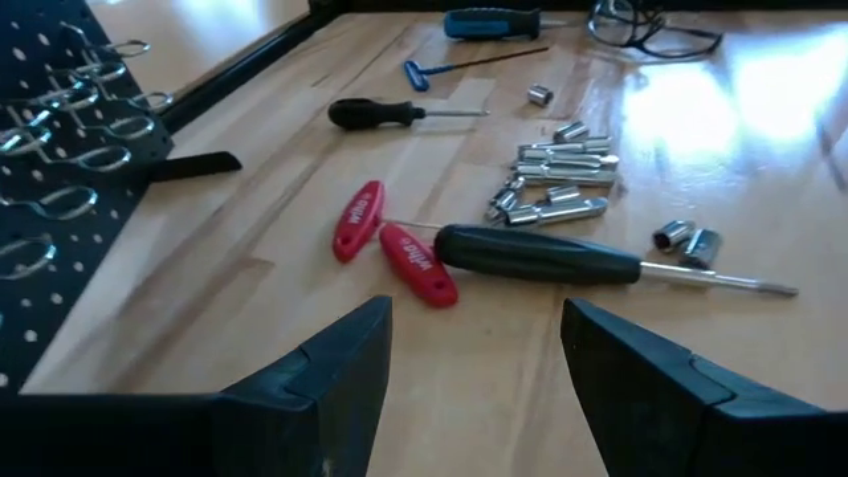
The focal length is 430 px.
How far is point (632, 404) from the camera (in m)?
0.073
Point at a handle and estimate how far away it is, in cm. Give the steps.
Position in the image: (472, 24)
Endpoints: (444, 23), (539, 23)
Span in the image = 539 - 444 = 95 px
Actual span ≈ 12.1 cm
Depth = focal length × actual span / span in the image = 430 × 12.1 / 95 = 54.8 cm
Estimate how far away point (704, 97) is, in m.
0.394
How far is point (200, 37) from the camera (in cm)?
72.3
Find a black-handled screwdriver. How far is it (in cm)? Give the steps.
Position in the image: (517, 253)
Endpoints: (435, 241), (793, 295)
Span in the image = √((793 - 435)² + (295 - 241)²) = 362 px
Actual span ≈ 20.2 cm
Depth = focal length × actual span / span in the image = 430 × 20.2 / 362 = 24.0 cm
